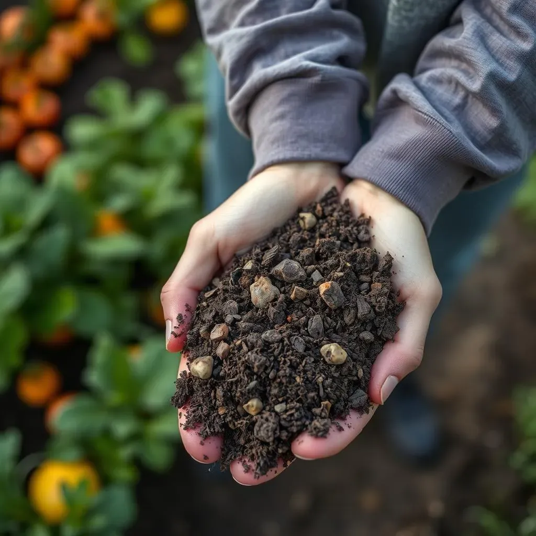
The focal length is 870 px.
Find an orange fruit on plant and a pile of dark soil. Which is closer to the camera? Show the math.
Orange fruit on plant: pixel (54, 484), depth ≈ 83.1 cm
Pile of dark soil: pixel (290, 336), depth ≈ 57.4 cm
Comparison: 57.4 < 83.1
Answer: pile of dark soil
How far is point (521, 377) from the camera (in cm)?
99.0
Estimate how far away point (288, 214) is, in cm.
62.3
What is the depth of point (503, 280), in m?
1.075
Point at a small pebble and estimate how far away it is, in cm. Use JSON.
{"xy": [289, 271], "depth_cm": 59.0}
